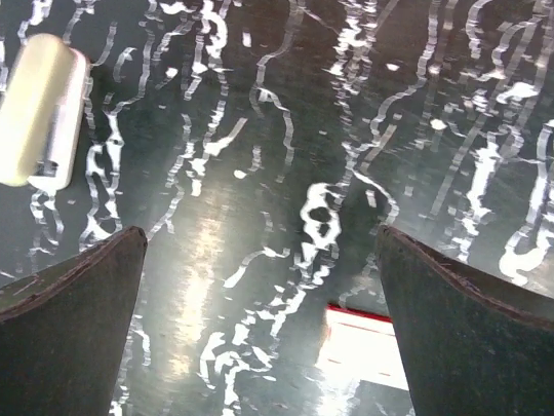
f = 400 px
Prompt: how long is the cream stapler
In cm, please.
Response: 9.9 cm

